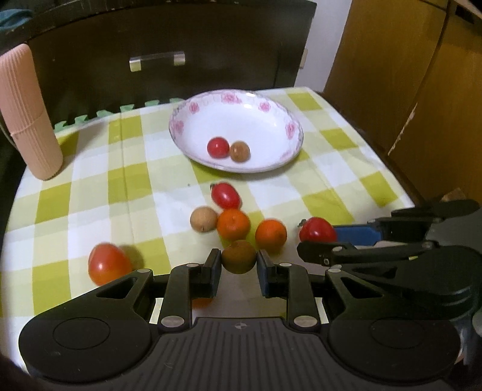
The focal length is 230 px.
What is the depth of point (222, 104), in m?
0.339
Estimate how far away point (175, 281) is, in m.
0.087
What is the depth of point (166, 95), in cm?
35.7
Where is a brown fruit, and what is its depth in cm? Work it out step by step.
Pixel: (239, 256)
Endpoints: (230, 244), (248, 271)
Apparent size = sqrt((248 - 230)^2 + (271 - 244)^2) = 32 px
Actual size: about 2.1 cm
Distance = focal length * actual size / apparent size = 230 * 2.1 / 32 = 15.1 cm
